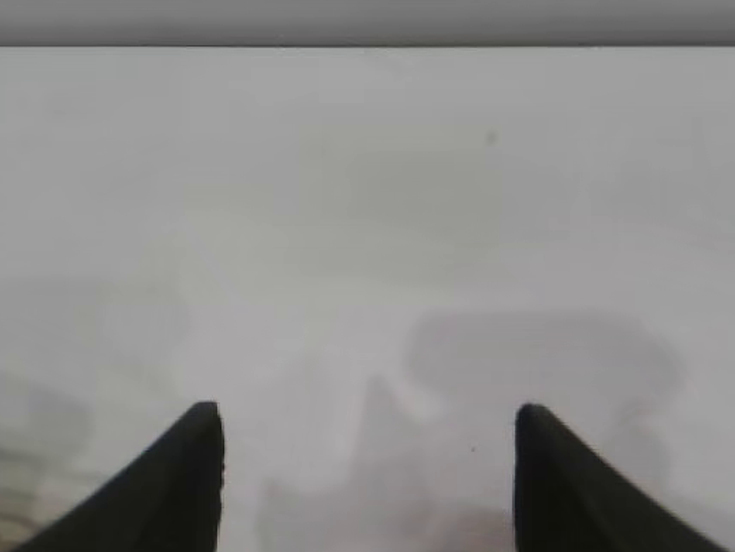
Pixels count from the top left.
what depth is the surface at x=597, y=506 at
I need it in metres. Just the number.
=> 0.089
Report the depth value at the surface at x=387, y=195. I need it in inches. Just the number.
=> 12.1
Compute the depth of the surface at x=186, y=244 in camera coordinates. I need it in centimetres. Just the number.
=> 32.3
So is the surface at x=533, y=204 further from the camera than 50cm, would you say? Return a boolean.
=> false
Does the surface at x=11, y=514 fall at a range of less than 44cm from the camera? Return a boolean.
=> true
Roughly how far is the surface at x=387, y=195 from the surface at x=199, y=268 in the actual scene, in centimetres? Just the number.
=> 8.8
